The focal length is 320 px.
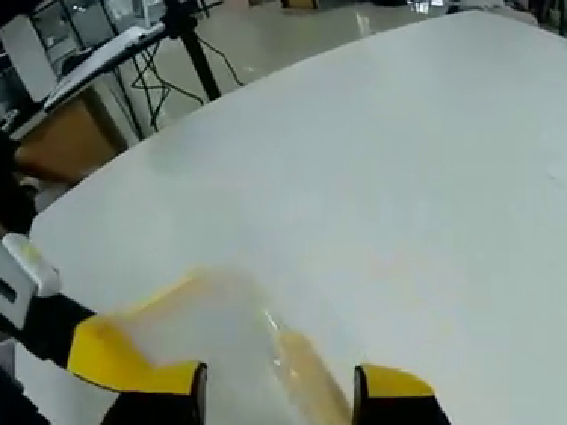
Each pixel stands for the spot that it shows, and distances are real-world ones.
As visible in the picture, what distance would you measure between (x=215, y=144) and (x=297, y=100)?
0.432 ft

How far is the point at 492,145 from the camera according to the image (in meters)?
0.273

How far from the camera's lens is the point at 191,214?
0.318 metres

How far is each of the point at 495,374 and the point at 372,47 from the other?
1.805 ft

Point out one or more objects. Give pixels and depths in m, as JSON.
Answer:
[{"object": "yellow latch", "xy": [312, 377], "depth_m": 0.180}, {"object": "tripod stand", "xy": [174, 15], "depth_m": 0.577}, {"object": "white table", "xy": [501, 173], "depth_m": 0.247}, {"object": "container", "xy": [244, 339], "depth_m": 0.210}]

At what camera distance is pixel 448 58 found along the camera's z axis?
42.8 centimetres

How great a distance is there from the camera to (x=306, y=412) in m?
0.165

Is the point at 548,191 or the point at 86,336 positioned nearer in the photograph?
the point at 86,336

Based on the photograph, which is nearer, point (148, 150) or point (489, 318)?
point (489, 318)

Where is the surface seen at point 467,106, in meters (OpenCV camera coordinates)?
(0.227, -0.129, 0.327)

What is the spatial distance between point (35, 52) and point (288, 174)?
577.7 centimetres

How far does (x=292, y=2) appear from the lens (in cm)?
412.8

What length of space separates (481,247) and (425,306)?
0.068m

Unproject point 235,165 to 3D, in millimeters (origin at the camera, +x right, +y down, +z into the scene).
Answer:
(-55, -53, 356)

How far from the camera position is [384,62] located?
45.6 centimetres

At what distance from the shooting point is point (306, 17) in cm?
361.5

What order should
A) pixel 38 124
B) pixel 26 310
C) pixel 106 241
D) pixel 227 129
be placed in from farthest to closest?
pixel 38 124 > pixel 227 129 > pixel 106 241 > pixel 26 310

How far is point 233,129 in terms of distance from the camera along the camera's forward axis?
41.8 centimetres
